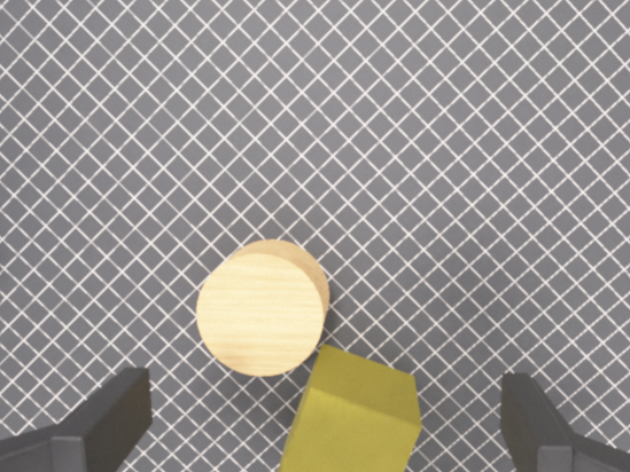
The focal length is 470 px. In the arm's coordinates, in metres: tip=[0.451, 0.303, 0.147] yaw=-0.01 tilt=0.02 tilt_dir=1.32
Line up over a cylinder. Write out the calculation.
Cylinder: at (264, 308)
Where the gripper would land: (344, 295)
Offset right in the picture ≈ -0.031 m
Offset up in the picture ≈ 0.004 m
Picture right, in the arm's axes = (cos(yaw), sin(yaw)) = (cos(-0.01), sin(-0.01)) = (1.000, -0.010)
Picture up, in the arm's axes = (-sin(yaw), cos(yaw)) = (0.010, 1.000)
Move = offset right · picture right + offset up · picture up = -0.031 · (1.000, -0.010) + 0.004 · (0.010, 1.000) = (-0.031, 0.004) m
New position = tip + move = (0.451, 0.303) + (-0.031, 0.004) = (0.420, 0.307) m
Distance to move = √((-0.031)² + 0.004²) = 0.031 m
Lined up before the move (within 0.02 m)? 0.031 ≥ 0.02, so no
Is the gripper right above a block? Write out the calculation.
Block: at (350, 430)
Where the gripper would land: (344, 295)
Offset right in the picture ≈ 0.004 m
Offset up in the picture ≈ -0.040 m
Picture right, in the arm's axes = (cos(yaw), sin(yaw)) = (cos(-0.01), sin(-0.01)) = (1.000, -0.010)
Picture up, in the arm's axes = (-sin(yaw), cos(yaw)) = (0.010, 1.000)
Move = offset right · picture right + offset up · picture up = 0.004 · (1.000, -0.010) + (-0.040) · (0.010, 1.000) = (0.004, -0.040) m
New position = tip + move = (0.451, 0.303) + (0.004, -0.040) = (0.455, 0.263) m
Distance to move = √(0.004² + (-0.040)²) = 0.040 m
Lined up (within 0.02 m)? 0.040 ≥ 0.02, so no
